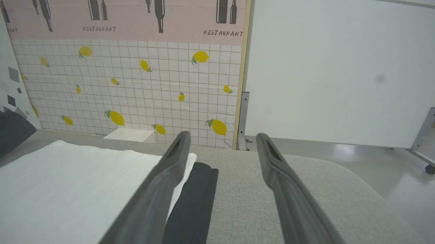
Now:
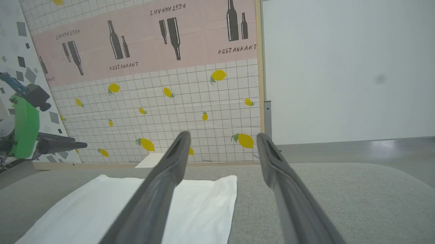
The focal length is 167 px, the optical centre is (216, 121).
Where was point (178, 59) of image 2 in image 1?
[161, 31]
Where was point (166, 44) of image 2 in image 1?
[149, 13]
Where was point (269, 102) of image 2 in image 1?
[247, 93]
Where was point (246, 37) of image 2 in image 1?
[233, 22]
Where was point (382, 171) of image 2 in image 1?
[331, 168]
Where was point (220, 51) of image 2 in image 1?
[205, 32]
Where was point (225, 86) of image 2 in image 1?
[205, 70]
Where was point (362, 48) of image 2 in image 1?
[341, 55]
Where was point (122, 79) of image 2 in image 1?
[96, 43]
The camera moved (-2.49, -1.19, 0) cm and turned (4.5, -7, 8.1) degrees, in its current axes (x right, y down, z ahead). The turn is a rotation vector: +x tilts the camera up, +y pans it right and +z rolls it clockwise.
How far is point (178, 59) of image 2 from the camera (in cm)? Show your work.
Same point in image 1: (161, 31)
Lens distortion: small
With the camera's turn undone = (161, 31) rotated by (-4.5, 7, -8.1) degrees = (174, 57)
Disparity in x = 174 - 178 = -4 px, too small to triangulate
Depth by eye ≈ 83.4 cm
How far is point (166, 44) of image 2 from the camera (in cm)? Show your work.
Same point in image 1: (149, 13)
Lens distortion: small
With the camera's turn undone = (149, 13) rotated by (-4.5, 7, -8.1) degrees = (162, 43)
Disparity in x = 162 - 166 = -4 px, too small to triangulate
Depth by eye ≈ 82.0 cm
